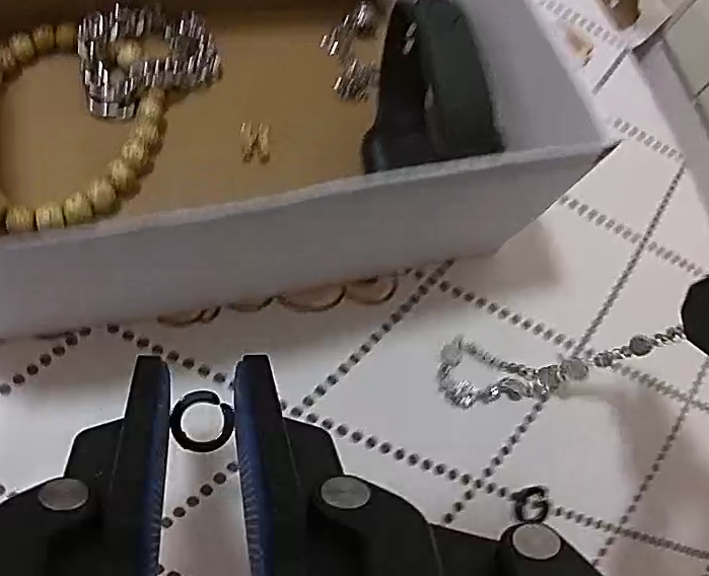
From where the picture was taken, the spot at pixel <501, 495> is about 189 mm away.
From where the picture was taken, the open white cardboard box at <212, 263> is about 144 mm away.
The distance separating the spot at pixel <293, 380> and the open white cardboard box at <212, 263> is roughly 51 mm.
Depth comparison of the spot at pixel <10, 46> and the spot at pixel <639, 486>: the farther is the spot at pixel <639, 486>.
The spot at pixel <40, 0> sits 174 mm from the camera.
